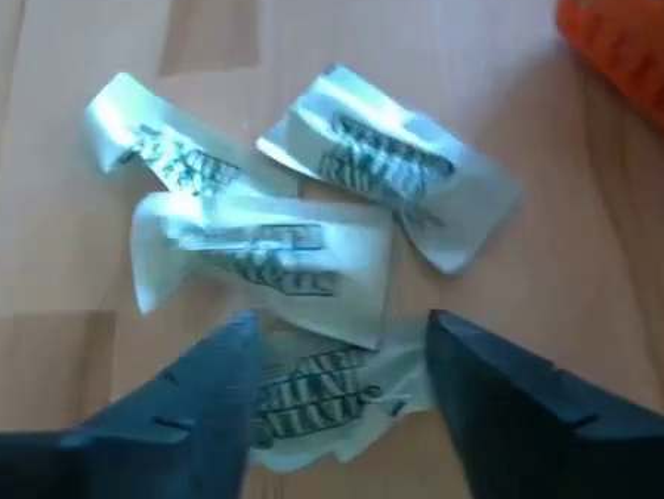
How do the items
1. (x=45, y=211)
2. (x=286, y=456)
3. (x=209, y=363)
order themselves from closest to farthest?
(x=209, y=363)
(x=286, y=456)
(x=45, y=211)

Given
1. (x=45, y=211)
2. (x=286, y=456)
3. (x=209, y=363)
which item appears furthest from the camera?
(x=45, y=211)

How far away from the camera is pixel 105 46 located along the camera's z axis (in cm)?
12.9

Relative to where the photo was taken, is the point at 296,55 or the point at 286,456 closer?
the point at 286,456

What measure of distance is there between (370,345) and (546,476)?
42 mm

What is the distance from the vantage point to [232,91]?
0.395 ft

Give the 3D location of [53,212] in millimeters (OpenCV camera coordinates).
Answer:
(-71, -9, 118)

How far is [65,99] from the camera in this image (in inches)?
4.94

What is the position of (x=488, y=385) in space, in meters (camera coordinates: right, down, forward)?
(0.025, 0.022, 0.080)

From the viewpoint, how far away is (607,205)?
106mm

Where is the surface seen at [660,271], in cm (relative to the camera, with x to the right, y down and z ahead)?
(6.7, 0.5, 10.2)

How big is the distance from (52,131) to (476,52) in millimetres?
111

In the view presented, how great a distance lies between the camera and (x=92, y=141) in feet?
0.391

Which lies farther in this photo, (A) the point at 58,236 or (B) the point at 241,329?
(A) the point at 58,236

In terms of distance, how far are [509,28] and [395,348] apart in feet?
0.266

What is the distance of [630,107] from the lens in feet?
0.363

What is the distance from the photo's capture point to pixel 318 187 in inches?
4.42

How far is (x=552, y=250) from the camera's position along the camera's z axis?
0.334 ft

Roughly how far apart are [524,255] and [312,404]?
5.3 cm

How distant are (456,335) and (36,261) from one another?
0.101 m

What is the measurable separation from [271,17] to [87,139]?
2.27 inches

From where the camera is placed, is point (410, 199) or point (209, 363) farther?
point (410, 199)

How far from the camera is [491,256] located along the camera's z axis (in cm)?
10.2
